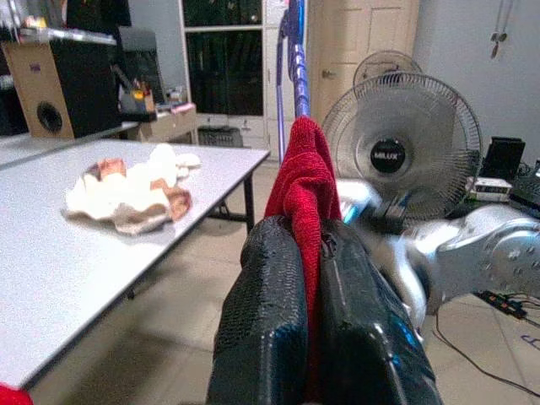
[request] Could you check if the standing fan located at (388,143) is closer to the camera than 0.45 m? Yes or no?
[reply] No.
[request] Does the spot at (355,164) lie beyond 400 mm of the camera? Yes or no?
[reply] Yes.
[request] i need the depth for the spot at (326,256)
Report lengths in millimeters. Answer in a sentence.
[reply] The distance between the lens and the spot at (326,256) is 72 mm.
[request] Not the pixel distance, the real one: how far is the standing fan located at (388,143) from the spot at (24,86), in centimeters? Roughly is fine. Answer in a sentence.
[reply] The spot at (24,86) lies at a distance from the standing fan located at (388,143) of about 127 cm.
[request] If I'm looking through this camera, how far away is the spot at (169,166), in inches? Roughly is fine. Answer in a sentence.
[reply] Measured from the camera, the spot at (169,166) is 34 in away.
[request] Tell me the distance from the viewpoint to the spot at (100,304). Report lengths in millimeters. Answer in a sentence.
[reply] The range from the camera to the spot at (100,304) is 445 mm.
